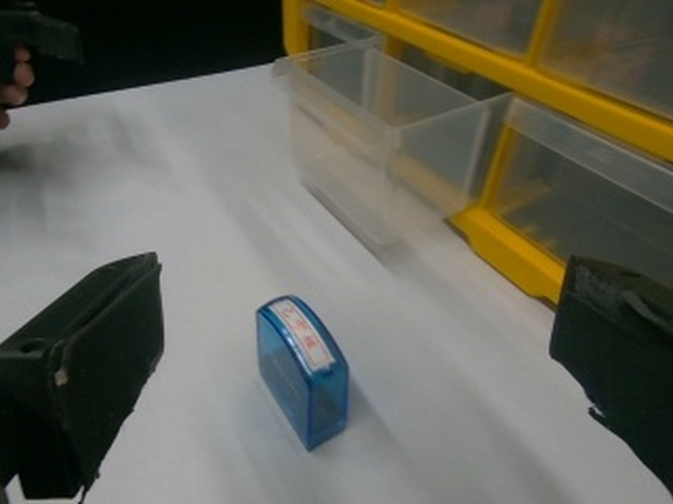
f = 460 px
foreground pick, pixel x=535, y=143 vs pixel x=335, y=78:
pixel x=535, y=143
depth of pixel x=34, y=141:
40 cm
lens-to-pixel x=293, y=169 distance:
39 cm
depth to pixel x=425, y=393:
24 cm
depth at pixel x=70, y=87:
50 cm
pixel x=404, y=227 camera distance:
28 cm
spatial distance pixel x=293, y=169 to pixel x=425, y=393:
23 cm
